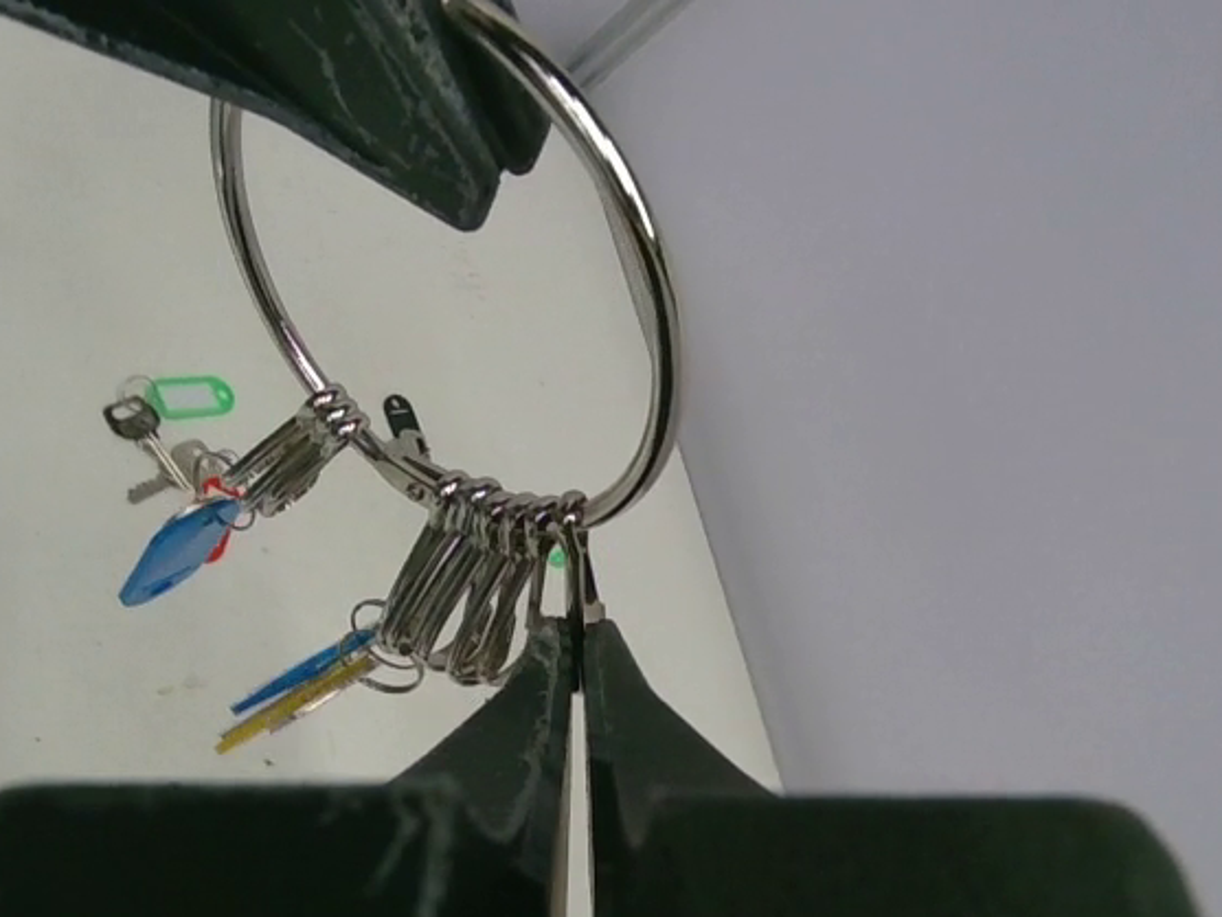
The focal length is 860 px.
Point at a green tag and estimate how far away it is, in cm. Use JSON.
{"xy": [178, 395], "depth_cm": 44.4}
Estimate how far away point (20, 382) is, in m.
0.389
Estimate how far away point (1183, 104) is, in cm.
58.6
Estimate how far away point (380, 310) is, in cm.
57.9
